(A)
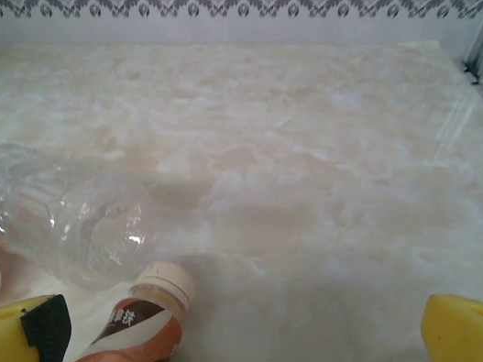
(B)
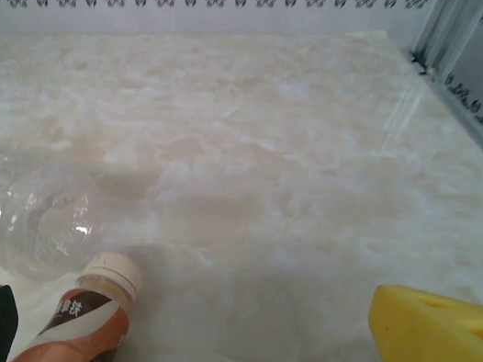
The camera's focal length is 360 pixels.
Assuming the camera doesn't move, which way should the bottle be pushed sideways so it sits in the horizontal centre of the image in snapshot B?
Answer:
right
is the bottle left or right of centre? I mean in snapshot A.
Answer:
left
